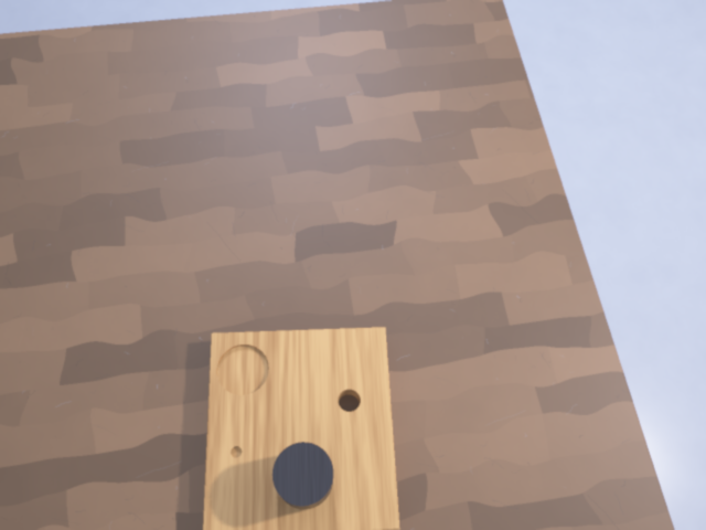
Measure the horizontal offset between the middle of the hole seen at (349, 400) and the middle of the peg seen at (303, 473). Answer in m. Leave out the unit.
0.064
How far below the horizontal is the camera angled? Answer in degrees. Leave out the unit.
66
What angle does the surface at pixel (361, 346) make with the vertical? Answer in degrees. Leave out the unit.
90
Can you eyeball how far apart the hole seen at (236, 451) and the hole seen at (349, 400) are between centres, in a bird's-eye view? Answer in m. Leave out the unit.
0.088
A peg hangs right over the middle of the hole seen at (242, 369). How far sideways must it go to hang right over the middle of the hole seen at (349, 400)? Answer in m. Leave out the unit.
0.083
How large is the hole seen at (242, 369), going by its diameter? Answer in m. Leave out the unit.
0.039
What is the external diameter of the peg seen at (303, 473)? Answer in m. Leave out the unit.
0.040
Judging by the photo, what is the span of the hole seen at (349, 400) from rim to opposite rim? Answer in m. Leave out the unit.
0.017
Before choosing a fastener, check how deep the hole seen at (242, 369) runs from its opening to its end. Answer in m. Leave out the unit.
0.003
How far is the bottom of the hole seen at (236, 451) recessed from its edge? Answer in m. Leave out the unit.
0.003
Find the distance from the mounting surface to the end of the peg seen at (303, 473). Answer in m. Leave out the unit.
0.038
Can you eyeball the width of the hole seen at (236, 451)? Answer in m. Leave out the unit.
0.008
